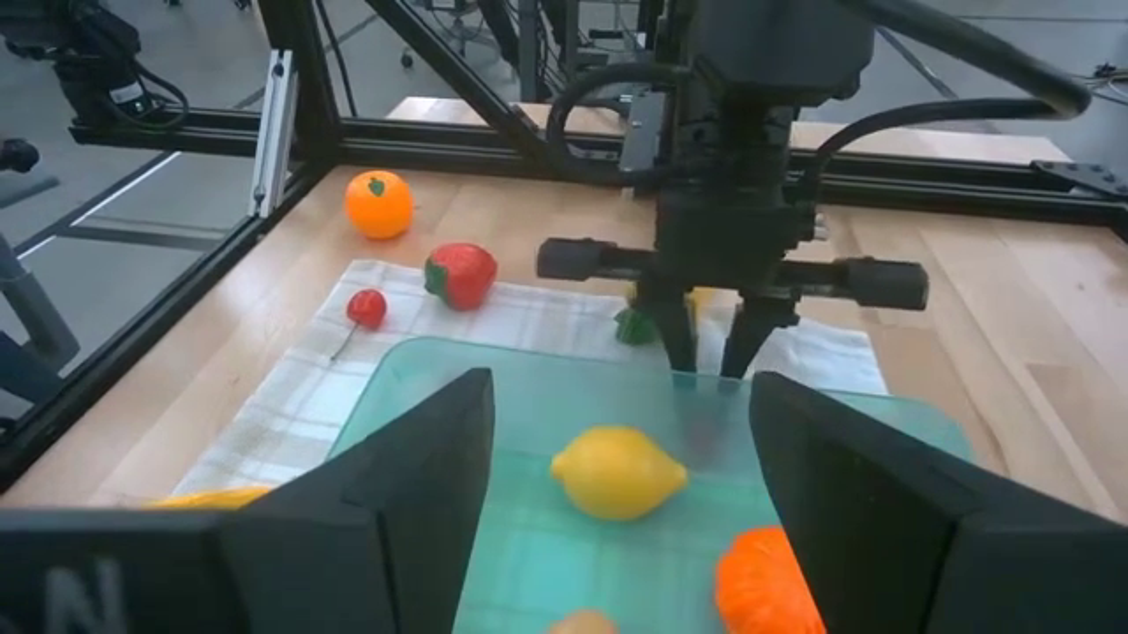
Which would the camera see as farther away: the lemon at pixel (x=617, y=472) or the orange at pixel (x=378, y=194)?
That would be the orange.
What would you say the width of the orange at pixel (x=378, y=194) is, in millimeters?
It's about 51 millimeters across.
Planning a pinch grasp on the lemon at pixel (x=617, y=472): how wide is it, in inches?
Approximately 1.8 inches.
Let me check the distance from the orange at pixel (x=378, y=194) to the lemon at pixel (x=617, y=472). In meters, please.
roughly 0.296 meters
